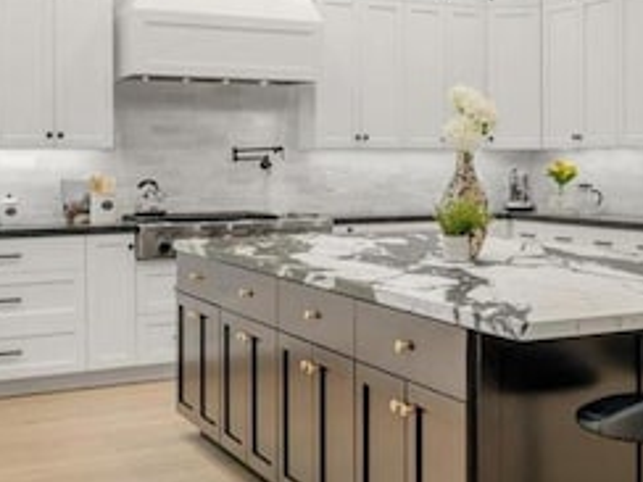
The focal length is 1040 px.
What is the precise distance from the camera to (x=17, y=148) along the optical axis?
21.1ft

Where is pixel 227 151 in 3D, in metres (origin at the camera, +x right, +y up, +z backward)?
(-0.62, 0.61, -7.12)

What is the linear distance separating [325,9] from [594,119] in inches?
77.5

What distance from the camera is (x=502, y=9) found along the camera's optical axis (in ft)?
24.3

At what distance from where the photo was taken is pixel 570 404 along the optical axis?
2.80m

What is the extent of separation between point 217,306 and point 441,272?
154cm

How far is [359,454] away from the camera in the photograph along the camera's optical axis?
11.0 feet

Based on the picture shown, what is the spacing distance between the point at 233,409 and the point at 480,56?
3.91 metres

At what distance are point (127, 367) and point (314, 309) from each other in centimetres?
296

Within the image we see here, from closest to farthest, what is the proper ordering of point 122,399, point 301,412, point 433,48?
point 301,412 → point 122,399 → point 433,48

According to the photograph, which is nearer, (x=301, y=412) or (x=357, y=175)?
(x=301, y=412)

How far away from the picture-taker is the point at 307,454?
3767mm

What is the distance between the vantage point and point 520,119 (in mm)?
7390

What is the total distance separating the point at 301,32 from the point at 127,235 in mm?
1663

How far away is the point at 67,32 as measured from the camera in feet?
20.8

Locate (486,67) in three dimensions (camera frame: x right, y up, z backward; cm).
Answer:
(121, 128, -748)

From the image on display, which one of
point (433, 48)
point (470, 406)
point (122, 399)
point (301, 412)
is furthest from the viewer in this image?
point (433, 48)

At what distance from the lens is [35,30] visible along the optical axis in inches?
247

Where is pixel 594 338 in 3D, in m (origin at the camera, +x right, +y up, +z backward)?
(0.75, -0.27, -2.82)

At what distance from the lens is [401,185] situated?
25.1ft

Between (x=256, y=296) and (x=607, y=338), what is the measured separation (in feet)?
5.54

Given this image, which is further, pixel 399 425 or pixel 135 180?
pixel 135 180
